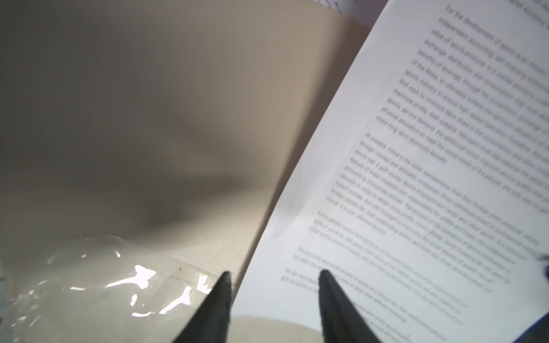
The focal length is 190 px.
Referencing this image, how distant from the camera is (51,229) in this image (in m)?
0.10

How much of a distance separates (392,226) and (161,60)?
191 millimetres

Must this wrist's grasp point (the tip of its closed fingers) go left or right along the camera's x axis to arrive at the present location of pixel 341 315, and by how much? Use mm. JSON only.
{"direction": "right", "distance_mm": 24}

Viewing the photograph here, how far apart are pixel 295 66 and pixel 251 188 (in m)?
0.09

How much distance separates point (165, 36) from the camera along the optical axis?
0.10 m

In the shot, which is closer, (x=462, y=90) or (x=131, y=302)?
(x=131, y=302)

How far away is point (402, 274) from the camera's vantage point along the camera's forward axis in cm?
15.9

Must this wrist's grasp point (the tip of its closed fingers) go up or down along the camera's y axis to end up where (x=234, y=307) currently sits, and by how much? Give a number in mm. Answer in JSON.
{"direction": "down", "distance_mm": 41}

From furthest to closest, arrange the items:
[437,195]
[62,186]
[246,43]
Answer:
[437,195]
[246,43]
[62,186]

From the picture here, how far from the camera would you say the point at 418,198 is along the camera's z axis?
0.15m

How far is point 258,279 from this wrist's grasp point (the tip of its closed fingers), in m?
0.06

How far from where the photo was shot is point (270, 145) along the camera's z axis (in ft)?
0.44

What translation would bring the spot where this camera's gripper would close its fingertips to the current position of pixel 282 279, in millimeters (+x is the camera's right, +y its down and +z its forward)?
(7, 29, 58)

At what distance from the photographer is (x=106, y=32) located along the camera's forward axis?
0.10m

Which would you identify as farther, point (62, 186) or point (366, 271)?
point (366, 271)

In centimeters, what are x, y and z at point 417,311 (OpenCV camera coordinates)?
(12.0, 11.1, 16.3)

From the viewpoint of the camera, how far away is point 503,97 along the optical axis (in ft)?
0.47

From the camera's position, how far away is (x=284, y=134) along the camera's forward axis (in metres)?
0.14

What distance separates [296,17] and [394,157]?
0.12 m

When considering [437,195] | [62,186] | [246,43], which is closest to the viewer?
[62,186]

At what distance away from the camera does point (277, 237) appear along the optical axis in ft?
0.48

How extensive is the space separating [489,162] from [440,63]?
81 mm

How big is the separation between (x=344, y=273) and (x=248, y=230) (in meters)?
0.09

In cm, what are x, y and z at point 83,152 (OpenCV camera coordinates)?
(-9.6, -0.9, 9.7)

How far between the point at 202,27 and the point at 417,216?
196mm

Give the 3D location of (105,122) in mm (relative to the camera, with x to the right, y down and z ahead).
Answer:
(-87, -23, 99)

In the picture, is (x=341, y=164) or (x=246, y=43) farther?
(x=341, y=164)
